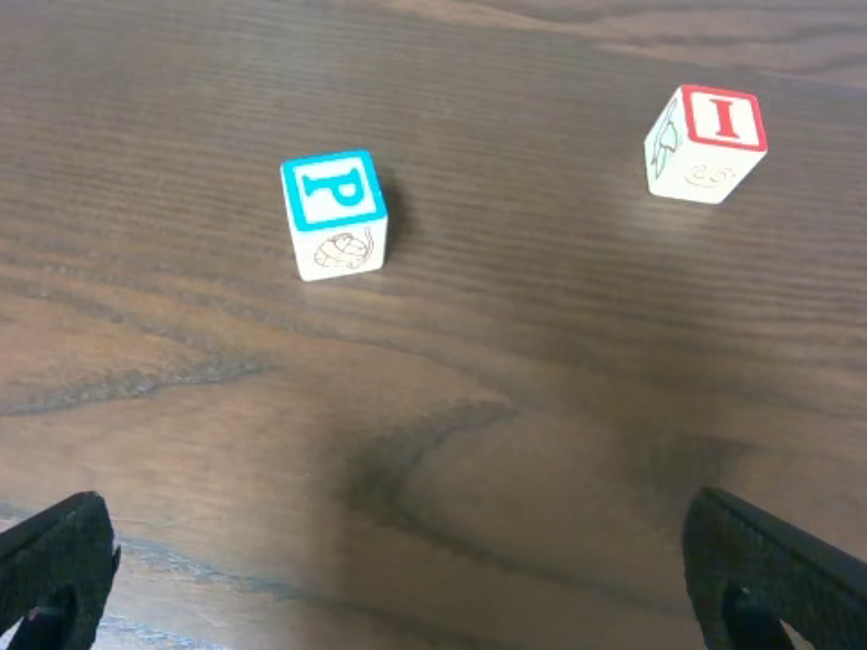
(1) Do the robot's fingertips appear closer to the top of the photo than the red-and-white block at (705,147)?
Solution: No.
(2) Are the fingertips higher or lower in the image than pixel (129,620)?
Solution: The fingertips are higher in the image.
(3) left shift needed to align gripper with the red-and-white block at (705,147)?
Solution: no
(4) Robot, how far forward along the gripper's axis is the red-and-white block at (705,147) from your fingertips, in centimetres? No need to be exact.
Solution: The red-and-white block at (705,147) is 14 cm ahead.
